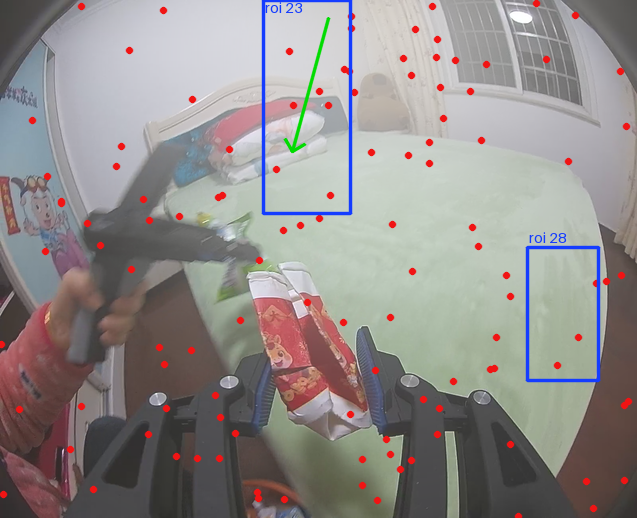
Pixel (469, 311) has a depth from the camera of 26 cm.
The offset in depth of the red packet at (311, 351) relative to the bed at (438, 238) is -30 cm.
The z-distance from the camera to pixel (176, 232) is 17 cm.
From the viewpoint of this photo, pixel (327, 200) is 67 cm away.
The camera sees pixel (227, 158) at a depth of 112 cm.
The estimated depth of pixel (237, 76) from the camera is 137 cm.
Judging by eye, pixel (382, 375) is 8 cm from the camera.
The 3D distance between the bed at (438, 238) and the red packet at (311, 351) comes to 39 cm.
